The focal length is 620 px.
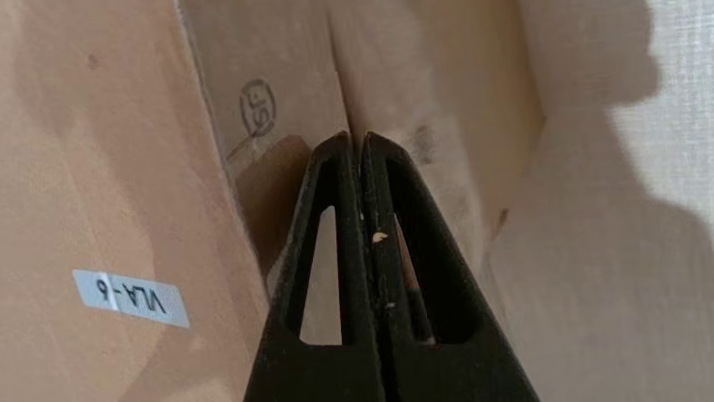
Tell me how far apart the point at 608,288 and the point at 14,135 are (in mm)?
265

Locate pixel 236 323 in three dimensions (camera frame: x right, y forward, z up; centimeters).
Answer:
(-2.5, 12.6, -2.5)

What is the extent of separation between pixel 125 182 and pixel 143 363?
5.5cm

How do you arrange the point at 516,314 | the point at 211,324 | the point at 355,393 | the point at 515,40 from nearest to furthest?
the point at 355,393, the point at 211,324, the point at 515,40, the point at 516,314

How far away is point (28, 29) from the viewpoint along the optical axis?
0.385ft

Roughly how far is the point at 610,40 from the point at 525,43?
0.031 m

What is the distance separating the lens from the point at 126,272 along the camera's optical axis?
140 mm

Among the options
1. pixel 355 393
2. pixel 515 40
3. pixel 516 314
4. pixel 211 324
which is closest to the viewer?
pixel 355 393

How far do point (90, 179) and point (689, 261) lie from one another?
249 mm

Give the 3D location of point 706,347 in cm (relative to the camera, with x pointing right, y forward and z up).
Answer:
(15.8, 29.7, -6.6)

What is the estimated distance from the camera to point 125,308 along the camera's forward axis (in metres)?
0.147

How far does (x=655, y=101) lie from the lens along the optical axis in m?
0.245

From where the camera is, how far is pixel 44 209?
0.146 metres

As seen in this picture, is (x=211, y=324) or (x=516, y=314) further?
(x=516, y=314)

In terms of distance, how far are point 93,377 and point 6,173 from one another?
6.3 cm

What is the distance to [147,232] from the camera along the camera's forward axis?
0.127 metres

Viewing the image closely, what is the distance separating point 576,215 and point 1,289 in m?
0.236

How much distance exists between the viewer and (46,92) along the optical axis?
0.124m

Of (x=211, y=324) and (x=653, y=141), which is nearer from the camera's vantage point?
(x=211, y=324)

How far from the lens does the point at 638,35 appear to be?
0.233 m

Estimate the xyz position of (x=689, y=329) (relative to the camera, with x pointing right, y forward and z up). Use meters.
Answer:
(0.150, 0.296, -0.058)

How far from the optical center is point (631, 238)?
0.935 feet

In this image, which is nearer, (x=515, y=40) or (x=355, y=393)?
(x=355, y=393)
